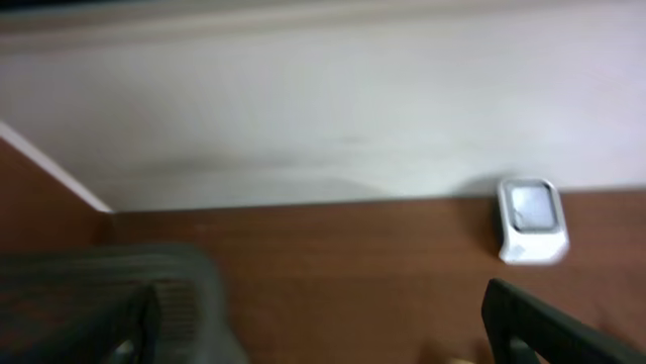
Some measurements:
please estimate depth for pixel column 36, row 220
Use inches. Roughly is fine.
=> Roughly 22 in from the viewpoint.
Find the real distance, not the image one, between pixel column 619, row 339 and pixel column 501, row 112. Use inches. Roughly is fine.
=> That's roughly 15 in.
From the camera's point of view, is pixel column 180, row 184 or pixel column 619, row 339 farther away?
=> It would be pixel column 180, row 184.
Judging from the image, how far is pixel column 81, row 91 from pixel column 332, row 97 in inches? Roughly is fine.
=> 14 in or so.
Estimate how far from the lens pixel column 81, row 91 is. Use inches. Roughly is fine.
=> It's 18 in away.
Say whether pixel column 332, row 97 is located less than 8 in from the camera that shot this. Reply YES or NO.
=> NO
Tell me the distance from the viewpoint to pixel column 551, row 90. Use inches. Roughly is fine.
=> I'd say 18 in.
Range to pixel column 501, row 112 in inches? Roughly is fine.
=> I'd say 19 in.
